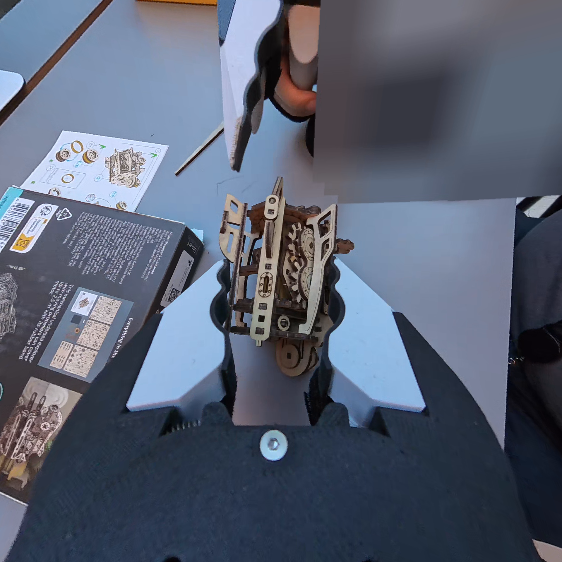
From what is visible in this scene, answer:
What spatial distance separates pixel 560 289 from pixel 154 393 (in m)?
0.348

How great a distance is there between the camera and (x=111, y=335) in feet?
0.516

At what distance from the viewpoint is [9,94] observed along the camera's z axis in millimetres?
310

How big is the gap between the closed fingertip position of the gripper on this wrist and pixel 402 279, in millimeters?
108

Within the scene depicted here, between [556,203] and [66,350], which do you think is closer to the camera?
[66,350]

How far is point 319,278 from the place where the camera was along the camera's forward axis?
127mm

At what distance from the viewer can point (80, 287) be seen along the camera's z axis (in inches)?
6.67

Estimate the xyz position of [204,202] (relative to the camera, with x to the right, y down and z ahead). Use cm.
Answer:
(-7.6, -7.8, 23.4)

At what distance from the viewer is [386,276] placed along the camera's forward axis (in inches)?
7.66

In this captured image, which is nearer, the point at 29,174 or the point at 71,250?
the point at 71,250

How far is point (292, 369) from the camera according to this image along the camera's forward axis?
0.506 feet

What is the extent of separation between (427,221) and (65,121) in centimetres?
42.6

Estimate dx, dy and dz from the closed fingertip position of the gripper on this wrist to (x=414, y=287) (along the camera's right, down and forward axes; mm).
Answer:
(108, 19, 37)

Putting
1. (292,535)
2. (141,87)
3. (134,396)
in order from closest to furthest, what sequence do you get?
(292,535) < (134,396) < (141,87)

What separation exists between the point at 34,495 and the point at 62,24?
2.007 feet

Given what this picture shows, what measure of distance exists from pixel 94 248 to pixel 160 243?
51 millimetres

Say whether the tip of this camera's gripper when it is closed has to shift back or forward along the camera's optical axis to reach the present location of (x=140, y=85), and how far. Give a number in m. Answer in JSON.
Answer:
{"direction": "forward", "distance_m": 0.147}

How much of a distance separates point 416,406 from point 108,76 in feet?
1.546

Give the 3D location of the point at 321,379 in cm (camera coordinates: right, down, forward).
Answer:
(1.3, 3.3, 7.9)

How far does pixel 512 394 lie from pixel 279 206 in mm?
346

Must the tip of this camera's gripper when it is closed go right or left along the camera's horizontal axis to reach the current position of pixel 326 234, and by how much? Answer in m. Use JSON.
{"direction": "right", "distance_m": 0.026}

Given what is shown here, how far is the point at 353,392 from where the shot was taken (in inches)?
2.57

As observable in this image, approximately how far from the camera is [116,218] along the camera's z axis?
18.6 cm

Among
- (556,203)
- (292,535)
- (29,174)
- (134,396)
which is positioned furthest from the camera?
(556,203)

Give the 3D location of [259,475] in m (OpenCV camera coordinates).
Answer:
(-0.004, 0.038, 0.046)

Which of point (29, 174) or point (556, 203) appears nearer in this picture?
point (29, 174)

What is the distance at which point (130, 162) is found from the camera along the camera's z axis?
25.9cm
